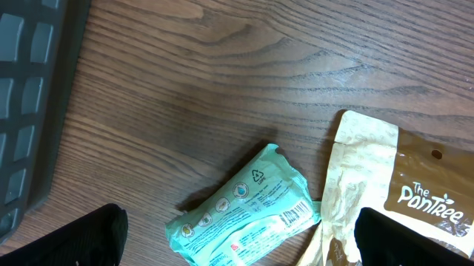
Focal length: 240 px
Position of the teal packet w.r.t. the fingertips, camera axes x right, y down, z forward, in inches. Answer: (0.8, 1.1, 3.8)
